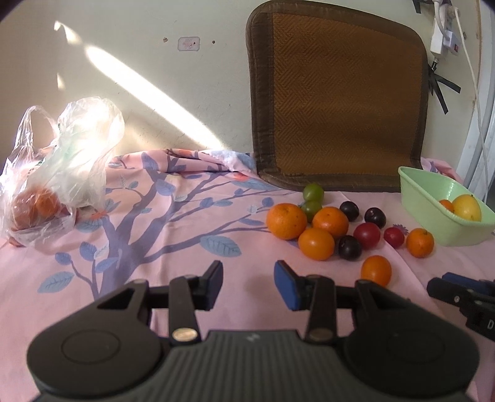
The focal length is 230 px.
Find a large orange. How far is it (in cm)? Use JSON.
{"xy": [286, 219], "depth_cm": 22.6}
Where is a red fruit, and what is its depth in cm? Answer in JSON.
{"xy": [367, 233], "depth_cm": 22.2}
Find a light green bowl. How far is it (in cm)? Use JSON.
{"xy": [433, 215], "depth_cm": 23.7}
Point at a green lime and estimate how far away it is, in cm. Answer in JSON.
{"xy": [310, 208], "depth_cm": 26.2}
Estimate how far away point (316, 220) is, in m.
0.23
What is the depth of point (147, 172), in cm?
33.9
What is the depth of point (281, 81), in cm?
32.9
